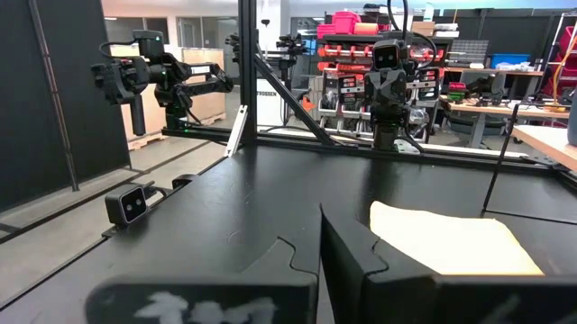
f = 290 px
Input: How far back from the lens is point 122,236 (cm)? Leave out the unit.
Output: 39.1
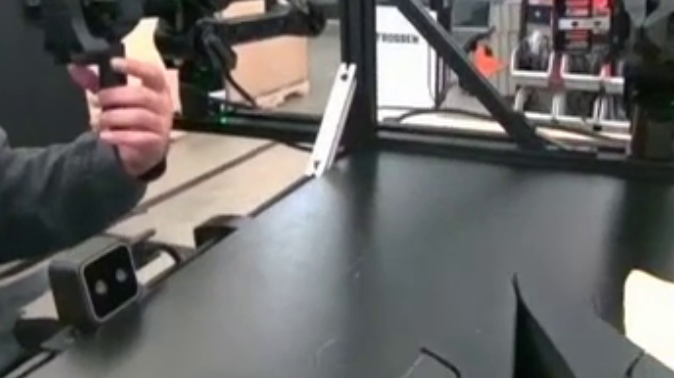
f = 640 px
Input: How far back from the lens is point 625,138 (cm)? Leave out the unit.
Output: 74.4
